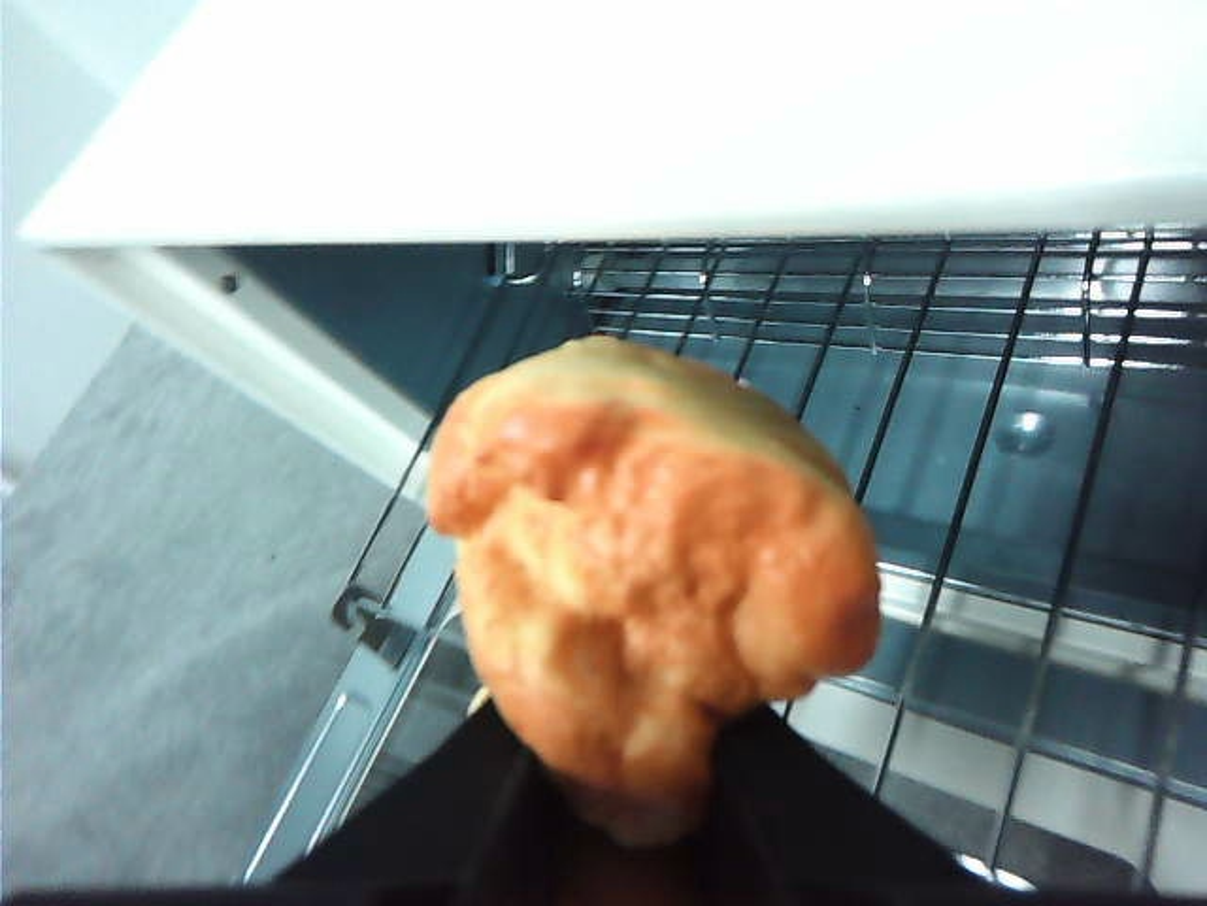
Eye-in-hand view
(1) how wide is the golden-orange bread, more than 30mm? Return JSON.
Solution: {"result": true}
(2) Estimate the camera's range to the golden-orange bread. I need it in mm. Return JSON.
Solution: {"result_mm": 80}
